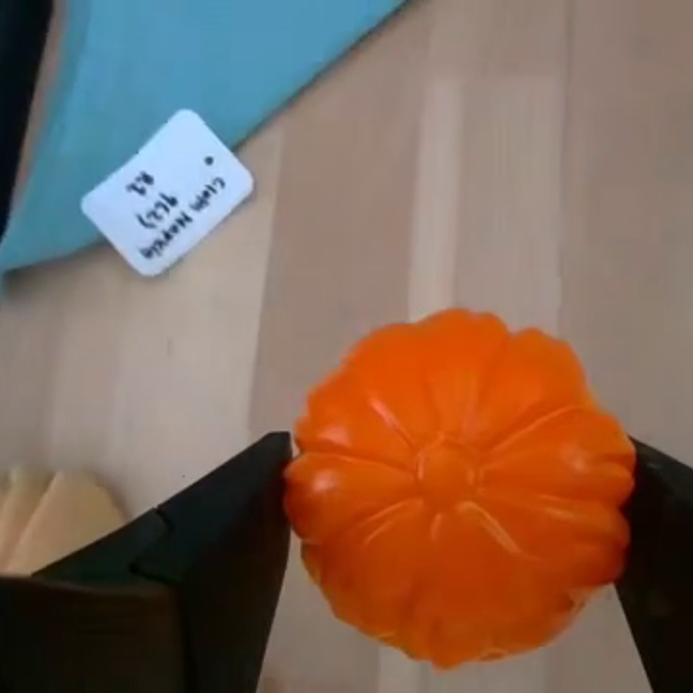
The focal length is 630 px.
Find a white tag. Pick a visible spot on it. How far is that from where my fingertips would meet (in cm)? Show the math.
Where the fingertips would meet: pixel (448, 462), depth ≈ 11.0 cm
White tag: pixel (166, 195), depth ≈ 20.6 cm
Ahead = object depth - fingertip depth = 20.6 - 11.0 = 9.6 cm
Right of the fingertips ≈ -8.5 cm
Down from the fingertips ≈ -7.1 cm
Straight-line distance = √(ahead² + right² + down²) = √(9.6² + (-8.5)² + (-7.1)²) = 14.7 cm
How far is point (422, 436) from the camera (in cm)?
8.6
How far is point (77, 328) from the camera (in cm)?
20.3
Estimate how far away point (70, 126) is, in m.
0.22
